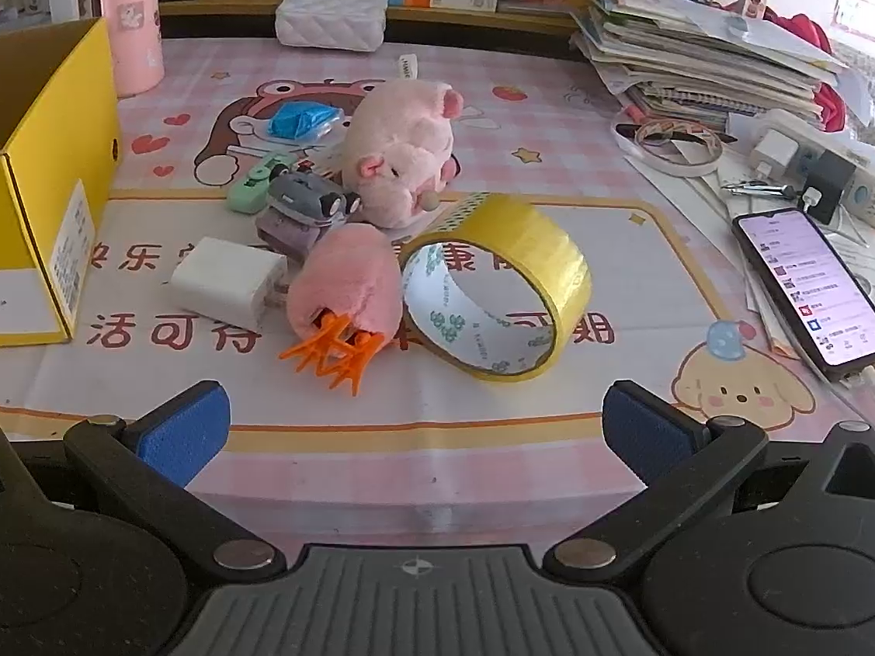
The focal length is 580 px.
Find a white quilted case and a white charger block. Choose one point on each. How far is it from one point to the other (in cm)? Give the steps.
White quilted case: pixel (329, 19), depth: about 61.2 cm
White charger block: pixel (228, 290), depth: about 28.9 cm
Gap across the image: about 27.9 cm
Depth gap = 61.2 - 28.9 = 32.3 cm
Distance = sqrt(gap across the image^2 + depth gap^2) = sqrt(27.9^2 + 32.3^2) = 42.7 cm
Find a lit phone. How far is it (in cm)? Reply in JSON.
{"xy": [810, 291], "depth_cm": 34.5}
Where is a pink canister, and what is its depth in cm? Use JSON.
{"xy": [127, 12], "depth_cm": 47.5}
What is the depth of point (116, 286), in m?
0.32
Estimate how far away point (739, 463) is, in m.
0.07
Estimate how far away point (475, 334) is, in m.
0.31
